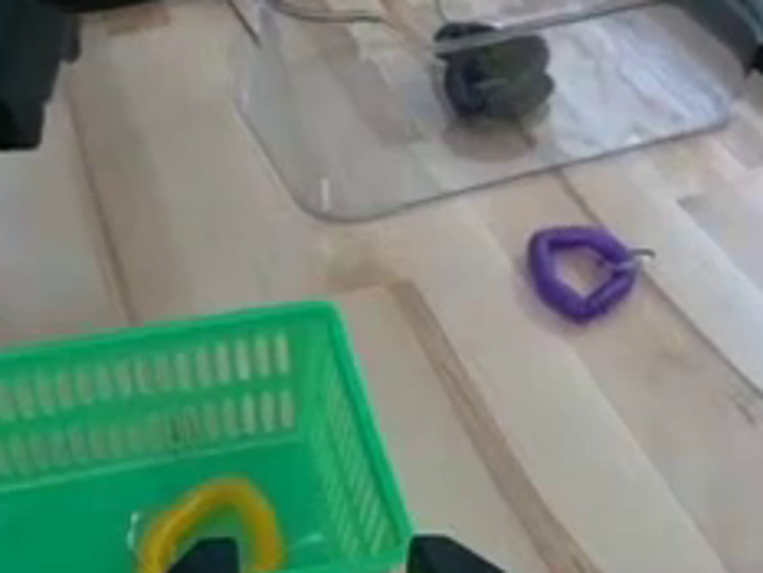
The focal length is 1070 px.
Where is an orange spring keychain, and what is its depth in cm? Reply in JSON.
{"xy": [224, 496], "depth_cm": 36.8}
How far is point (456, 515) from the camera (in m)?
0.373
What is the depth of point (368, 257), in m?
0.473
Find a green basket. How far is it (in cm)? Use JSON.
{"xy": [57, 437], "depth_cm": 38.3}
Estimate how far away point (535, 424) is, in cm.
39.9
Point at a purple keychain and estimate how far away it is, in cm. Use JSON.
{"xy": [581, 306], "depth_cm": 43.6}
